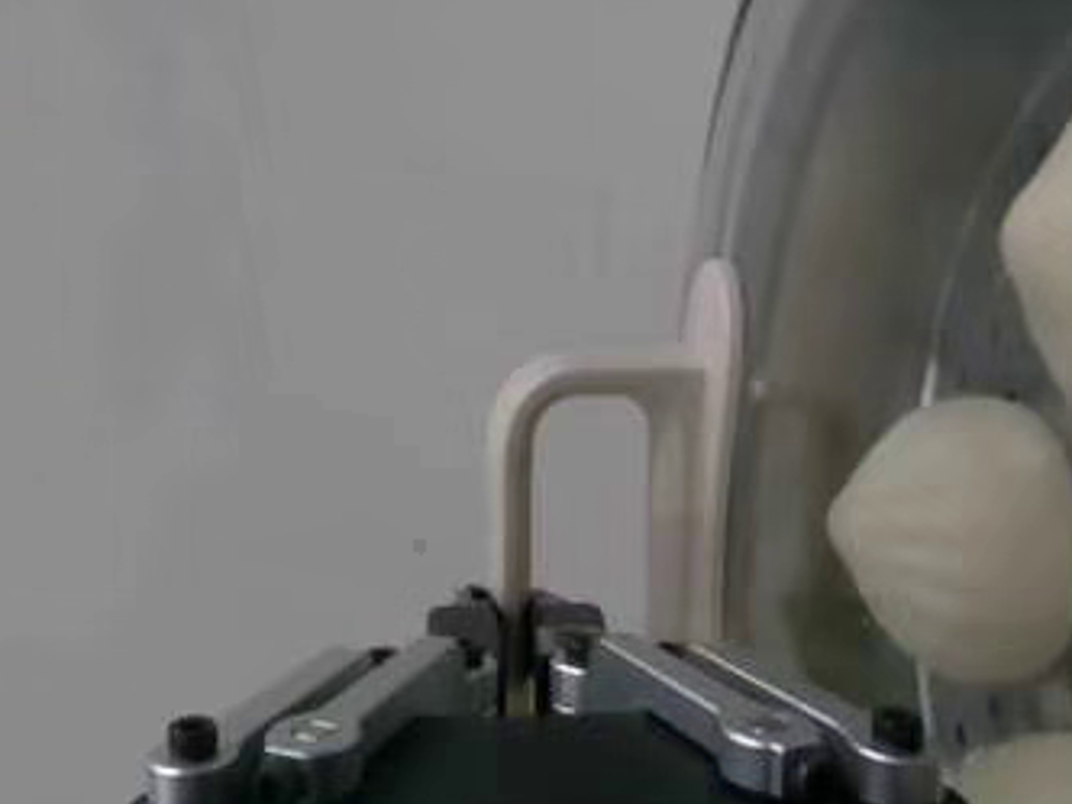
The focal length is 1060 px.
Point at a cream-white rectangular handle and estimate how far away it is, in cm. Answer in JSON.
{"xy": [679, 382], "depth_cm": 23.2}
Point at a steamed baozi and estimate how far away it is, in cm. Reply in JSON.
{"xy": [957, 515], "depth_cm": 26.5}
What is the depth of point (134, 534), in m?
0.522
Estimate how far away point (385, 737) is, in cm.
17.3
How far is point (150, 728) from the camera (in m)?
0.536
